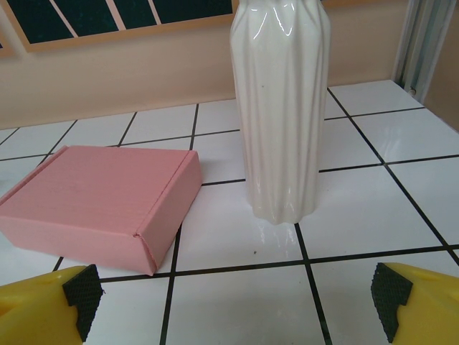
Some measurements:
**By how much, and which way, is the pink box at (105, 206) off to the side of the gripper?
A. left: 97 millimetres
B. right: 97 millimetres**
A.

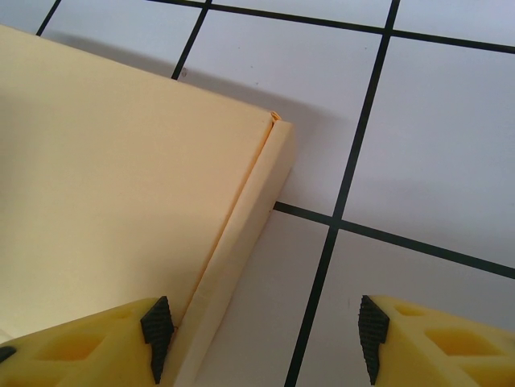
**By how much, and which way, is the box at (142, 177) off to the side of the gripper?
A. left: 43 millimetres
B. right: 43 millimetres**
A.

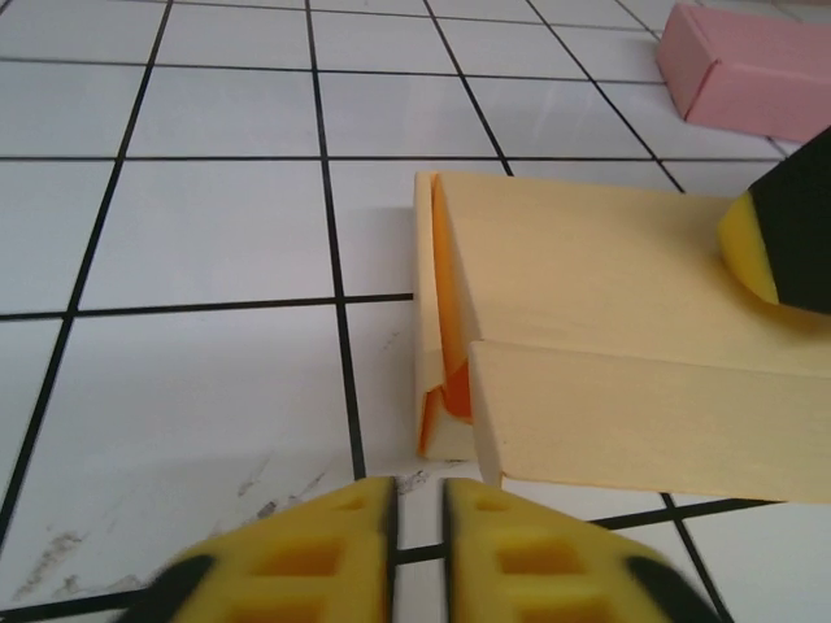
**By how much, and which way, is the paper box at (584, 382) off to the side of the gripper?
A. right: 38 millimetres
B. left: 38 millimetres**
A.

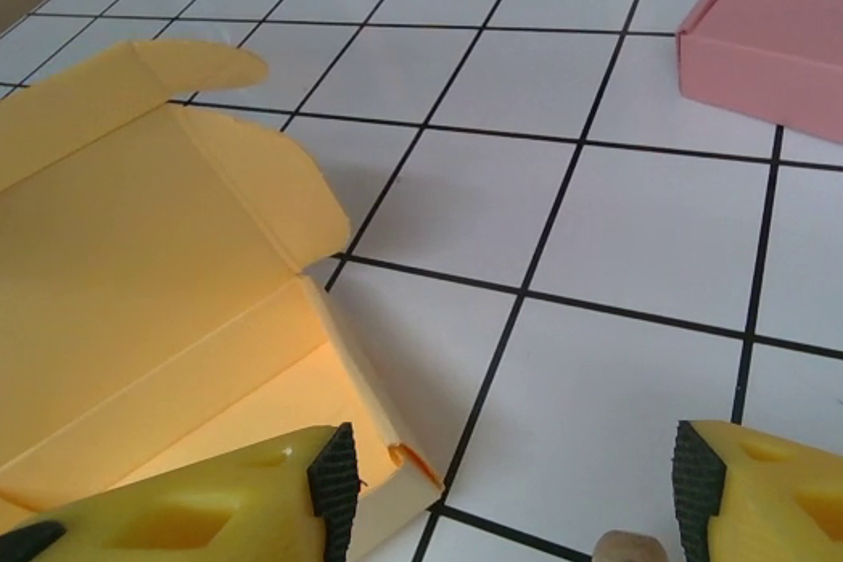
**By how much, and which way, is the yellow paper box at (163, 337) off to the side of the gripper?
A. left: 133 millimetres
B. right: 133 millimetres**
A.

